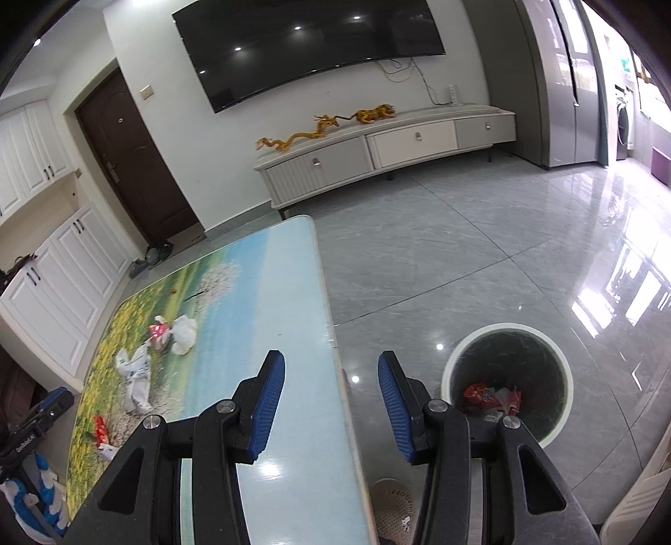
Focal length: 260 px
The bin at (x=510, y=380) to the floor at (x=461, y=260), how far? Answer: about 555 millimeters
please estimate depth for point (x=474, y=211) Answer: about 1077 millimeters
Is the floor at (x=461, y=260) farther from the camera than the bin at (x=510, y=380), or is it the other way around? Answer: the floor
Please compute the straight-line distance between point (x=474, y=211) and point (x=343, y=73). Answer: about 1138 millimeters
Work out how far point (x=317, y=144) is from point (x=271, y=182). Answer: about 324 millimeters
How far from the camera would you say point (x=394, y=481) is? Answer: about 450 millimeters
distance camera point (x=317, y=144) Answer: about 1221 millimeters
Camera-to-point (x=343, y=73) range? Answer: about 1165 millimeters
